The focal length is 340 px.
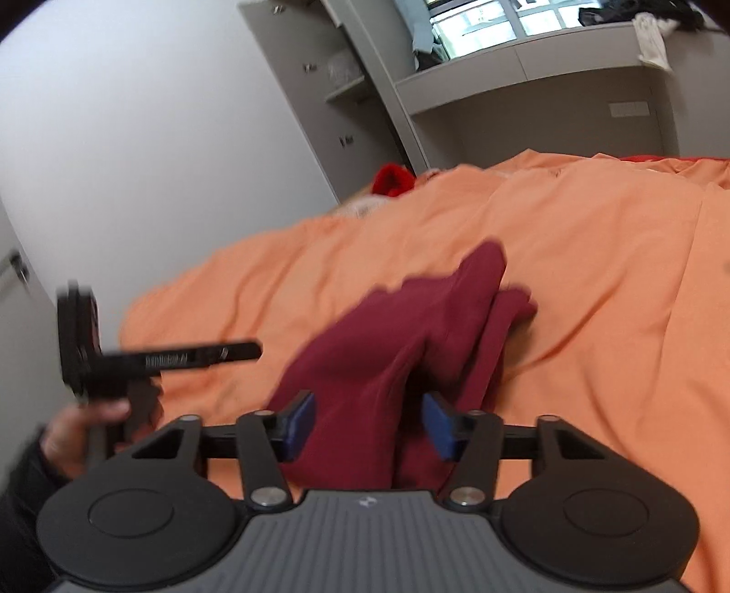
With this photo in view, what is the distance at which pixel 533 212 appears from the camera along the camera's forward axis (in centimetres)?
43.8

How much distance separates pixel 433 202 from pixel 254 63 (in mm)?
1738

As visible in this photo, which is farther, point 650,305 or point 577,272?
point 577,272

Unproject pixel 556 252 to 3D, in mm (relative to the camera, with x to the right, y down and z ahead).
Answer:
(220, -73, 348)

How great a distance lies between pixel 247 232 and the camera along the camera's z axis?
64.90 inches

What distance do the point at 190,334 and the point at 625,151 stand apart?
2.238m

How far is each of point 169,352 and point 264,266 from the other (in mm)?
539

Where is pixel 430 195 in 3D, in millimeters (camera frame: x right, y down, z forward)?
(122, -237, 636)

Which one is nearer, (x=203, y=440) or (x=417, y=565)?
(x=417, y=565)

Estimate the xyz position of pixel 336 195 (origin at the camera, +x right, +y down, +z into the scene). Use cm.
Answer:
(-20.9, -74.4, 201.8)

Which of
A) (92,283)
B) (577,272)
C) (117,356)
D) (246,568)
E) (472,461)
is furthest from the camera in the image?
(92,283)

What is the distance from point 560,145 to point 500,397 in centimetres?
205.1

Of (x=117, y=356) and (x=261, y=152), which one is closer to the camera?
(x=117, y=356)

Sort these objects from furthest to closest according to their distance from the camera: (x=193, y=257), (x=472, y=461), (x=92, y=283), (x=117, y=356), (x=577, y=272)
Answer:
(x=193, y=257), (x=92, y=283), (x=577, y=272), (x=117, y=356), (x=472, y=461)

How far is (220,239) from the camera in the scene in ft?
5.064

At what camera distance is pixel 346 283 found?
1.775 ft

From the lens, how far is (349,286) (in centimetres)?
52.9

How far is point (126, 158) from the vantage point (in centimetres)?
112.4

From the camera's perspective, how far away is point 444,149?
1.824 meters

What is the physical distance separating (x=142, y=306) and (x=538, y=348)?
80.5cm

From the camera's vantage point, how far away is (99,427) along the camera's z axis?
18.5 cm

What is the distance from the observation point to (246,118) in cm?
154.0

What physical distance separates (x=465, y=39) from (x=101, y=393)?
2.560m
